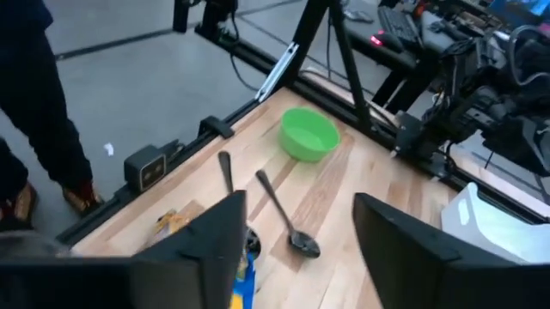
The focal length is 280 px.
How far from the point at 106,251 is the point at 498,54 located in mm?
657

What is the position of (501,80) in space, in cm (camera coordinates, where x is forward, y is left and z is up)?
(44.7, -36.5, 12.3)

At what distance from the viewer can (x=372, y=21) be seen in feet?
3.79

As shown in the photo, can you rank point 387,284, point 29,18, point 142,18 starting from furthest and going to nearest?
point 142,18 → point 29,18 → point 387,284

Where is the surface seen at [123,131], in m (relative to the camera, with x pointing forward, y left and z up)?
(1.505, 0.824, 0.132)

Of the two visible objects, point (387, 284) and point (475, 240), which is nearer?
point (387, 284)

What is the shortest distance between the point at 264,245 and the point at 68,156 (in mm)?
896

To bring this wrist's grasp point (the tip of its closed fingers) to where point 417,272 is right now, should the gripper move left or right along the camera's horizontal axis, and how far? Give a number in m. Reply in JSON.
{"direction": "right", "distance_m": 0.023}

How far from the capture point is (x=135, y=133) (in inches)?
59.93

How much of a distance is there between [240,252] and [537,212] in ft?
2.82

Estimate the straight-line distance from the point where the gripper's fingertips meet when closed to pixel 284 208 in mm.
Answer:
337

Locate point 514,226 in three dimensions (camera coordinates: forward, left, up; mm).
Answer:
(539, -466, -137)

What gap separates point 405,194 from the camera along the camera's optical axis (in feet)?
1.86

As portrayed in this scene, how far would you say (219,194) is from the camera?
0.42 meters

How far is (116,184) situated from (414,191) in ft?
4.09

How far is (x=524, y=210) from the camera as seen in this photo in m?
0.65

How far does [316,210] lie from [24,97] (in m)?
0.80

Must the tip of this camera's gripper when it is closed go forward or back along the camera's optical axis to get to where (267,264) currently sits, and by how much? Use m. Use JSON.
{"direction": "forward", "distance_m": 0.259}

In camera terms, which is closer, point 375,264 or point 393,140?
point 375,264

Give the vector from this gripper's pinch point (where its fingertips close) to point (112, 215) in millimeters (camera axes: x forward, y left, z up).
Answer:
(235, 213, -56)

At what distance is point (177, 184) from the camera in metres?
0.41

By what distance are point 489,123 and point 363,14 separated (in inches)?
36.83

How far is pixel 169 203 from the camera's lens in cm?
38.0

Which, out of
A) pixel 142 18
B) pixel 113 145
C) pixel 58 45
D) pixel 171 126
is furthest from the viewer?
pixel 142 18

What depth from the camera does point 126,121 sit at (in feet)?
5.13

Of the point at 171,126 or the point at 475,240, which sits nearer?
the point at 475,240

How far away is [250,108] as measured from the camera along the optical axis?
0.59 metres
